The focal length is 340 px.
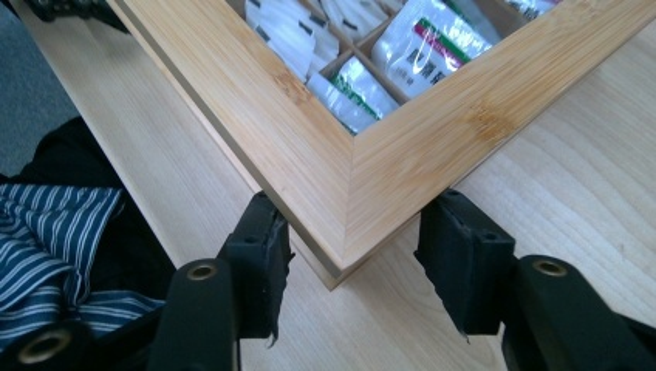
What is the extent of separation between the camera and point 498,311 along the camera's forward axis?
0.075 m

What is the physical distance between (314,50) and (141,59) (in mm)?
172

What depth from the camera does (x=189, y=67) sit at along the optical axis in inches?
3.59

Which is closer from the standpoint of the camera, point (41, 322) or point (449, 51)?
point (449, 51)

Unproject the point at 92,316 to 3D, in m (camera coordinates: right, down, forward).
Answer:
(-0.163, 0.091, 0.230)

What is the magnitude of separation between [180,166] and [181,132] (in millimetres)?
26

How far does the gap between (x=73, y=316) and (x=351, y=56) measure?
24.8 centimetres

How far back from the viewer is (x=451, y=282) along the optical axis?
82 mm

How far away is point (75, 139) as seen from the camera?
0.328 meters

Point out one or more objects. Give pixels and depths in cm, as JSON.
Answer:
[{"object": "box", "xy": [351, 198], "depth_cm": 8.2}]

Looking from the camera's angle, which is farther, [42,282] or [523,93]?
[42,282]

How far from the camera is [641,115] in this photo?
0.214 meters

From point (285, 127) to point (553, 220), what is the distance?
191 mm

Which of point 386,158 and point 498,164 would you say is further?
point 498,164

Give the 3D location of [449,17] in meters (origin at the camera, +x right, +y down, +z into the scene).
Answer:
(0.058, -0.079, 0.158)

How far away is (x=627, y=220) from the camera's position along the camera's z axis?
19.9 centimetres

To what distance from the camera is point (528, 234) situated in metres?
0.203

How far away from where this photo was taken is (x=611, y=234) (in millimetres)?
198
